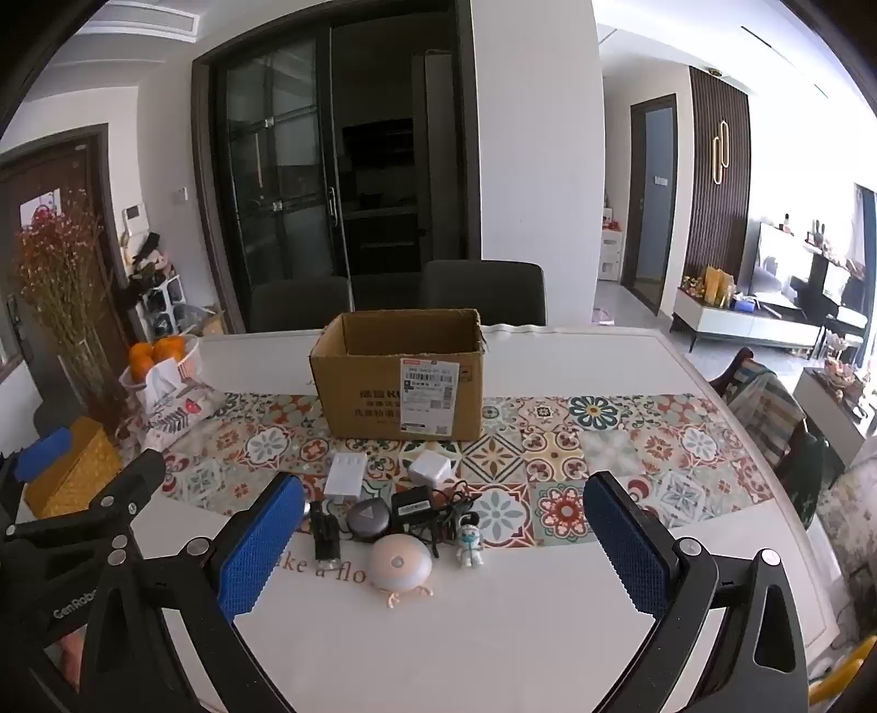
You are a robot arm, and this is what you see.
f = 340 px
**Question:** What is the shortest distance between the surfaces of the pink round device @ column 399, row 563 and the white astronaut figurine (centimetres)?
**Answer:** About 3.1 cm

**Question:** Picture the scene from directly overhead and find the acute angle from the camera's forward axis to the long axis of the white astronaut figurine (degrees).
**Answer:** About 4°

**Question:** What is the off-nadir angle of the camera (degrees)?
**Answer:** About 60°

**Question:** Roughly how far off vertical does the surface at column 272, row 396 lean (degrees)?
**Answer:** About 90°

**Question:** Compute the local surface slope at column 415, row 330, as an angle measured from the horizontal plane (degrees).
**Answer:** About 87°

